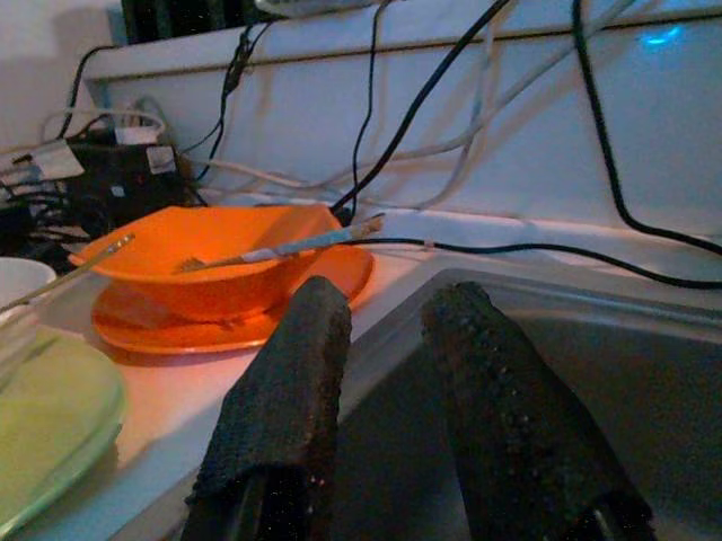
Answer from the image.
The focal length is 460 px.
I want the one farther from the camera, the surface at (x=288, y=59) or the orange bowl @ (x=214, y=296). the surface at (x=288, y=59)
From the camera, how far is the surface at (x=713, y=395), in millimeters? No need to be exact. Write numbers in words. two hundred eighty-two millimetres
